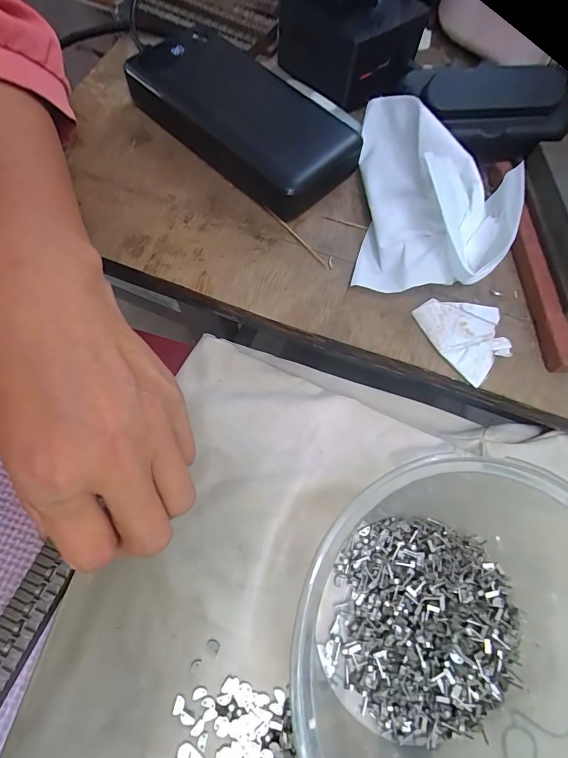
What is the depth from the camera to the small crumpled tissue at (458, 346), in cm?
21.9
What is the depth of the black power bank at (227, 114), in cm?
25.7
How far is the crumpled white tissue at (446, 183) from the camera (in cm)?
22.9
